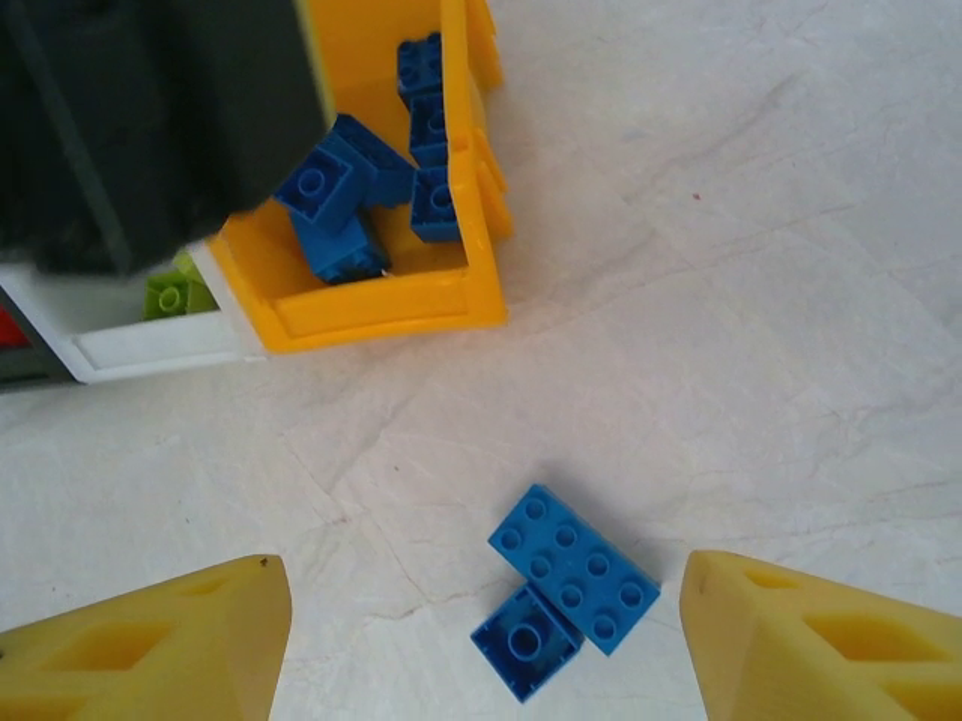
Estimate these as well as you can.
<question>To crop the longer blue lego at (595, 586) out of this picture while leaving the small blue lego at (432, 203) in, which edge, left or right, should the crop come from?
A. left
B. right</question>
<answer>B</answer>
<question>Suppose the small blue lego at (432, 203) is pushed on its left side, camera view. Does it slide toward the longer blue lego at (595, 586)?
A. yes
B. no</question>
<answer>A</answer>
